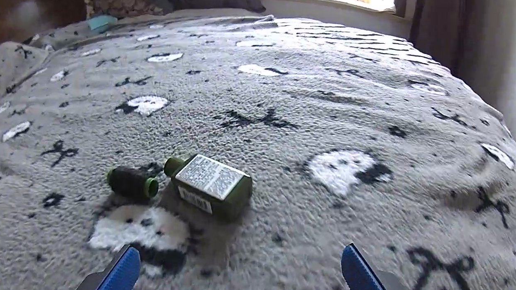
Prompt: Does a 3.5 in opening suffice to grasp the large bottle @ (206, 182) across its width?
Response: yes

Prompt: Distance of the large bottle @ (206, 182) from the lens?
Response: 8.2 in

